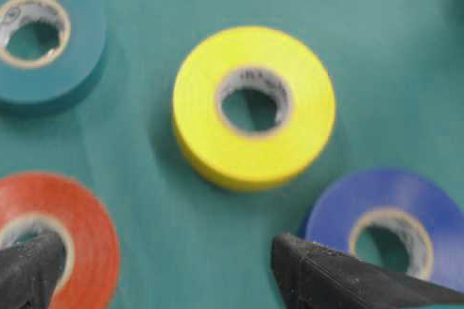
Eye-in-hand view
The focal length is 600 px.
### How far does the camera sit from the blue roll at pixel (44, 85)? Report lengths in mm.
about 273 mm

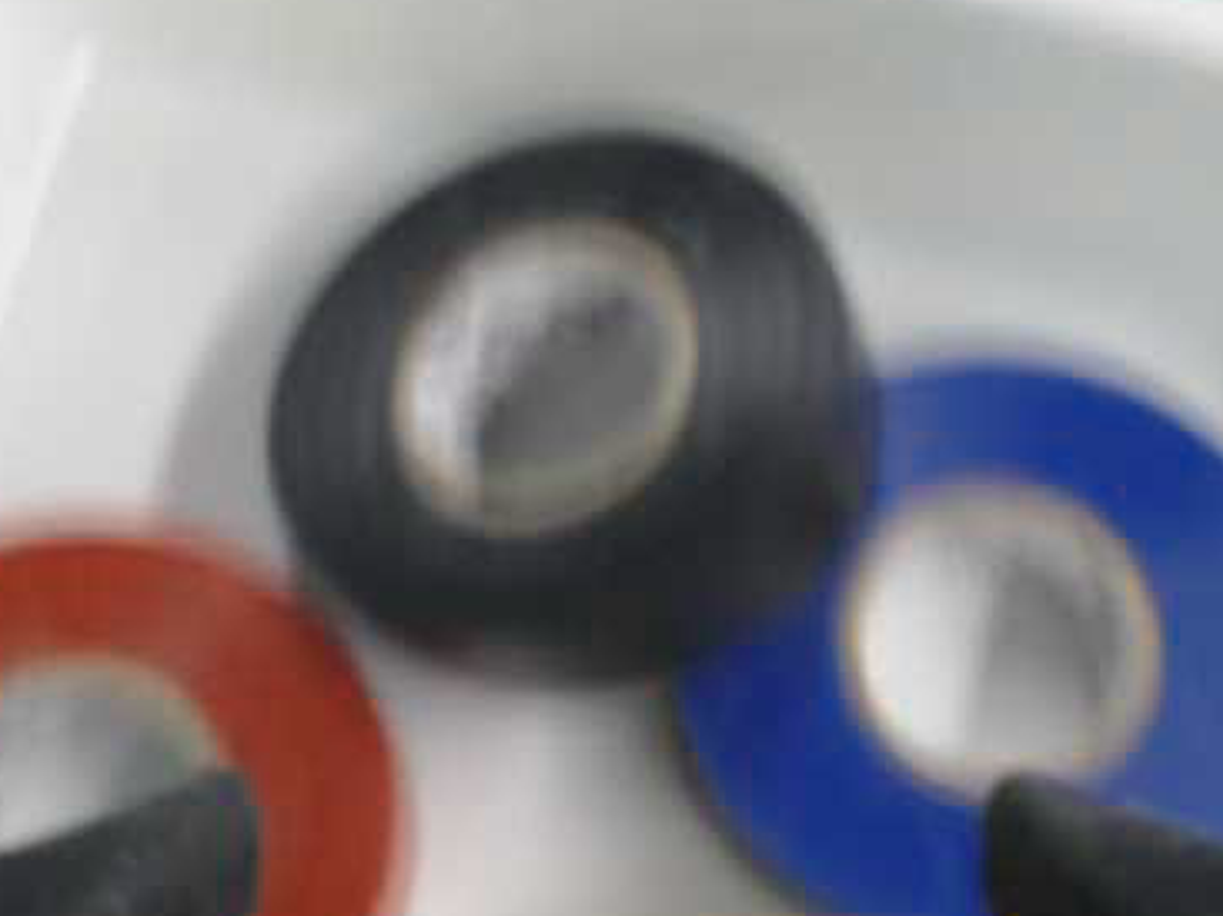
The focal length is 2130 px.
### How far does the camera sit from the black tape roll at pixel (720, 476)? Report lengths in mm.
about 228 mm

